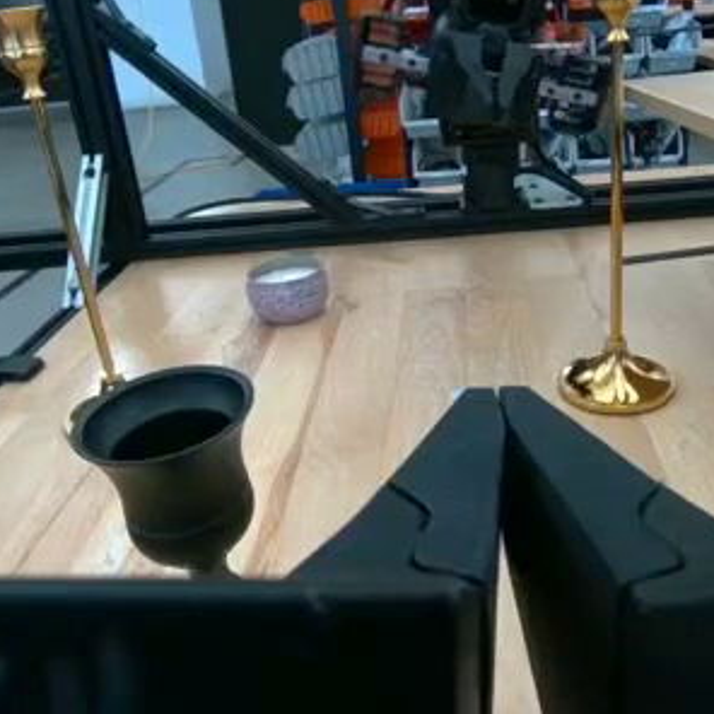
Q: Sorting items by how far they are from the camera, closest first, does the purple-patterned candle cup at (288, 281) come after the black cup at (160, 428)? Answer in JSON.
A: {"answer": "yes"}
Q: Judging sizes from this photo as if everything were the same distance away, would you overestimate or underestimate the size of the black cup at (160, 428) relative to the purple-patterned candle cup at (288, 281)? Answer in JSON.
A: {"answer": "overestimate"}
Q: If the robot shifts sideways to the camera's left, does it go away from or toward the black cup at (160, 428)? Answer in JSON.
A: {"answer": "toward"}
